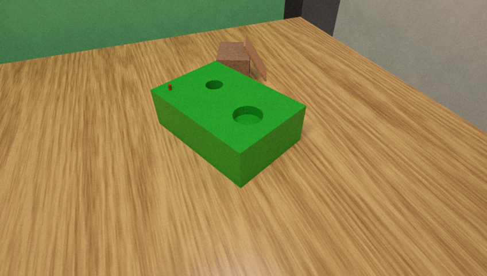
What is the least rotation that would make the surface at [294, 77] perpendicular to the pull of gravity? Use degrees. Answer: 0
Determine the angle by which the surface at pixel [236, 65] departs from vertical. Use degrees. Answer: 0
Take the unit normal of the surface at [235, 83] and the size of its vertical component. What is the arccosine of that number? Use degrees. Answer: 0
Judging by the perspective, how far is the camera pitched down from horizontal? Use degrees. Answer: 42
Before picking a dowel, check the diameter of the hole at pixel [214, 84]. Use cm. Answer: 2.7
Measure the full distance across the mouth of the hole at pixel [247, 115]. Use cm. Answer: 4.0
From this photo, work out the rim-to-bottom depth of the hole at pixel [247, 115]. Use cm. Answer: 1.4
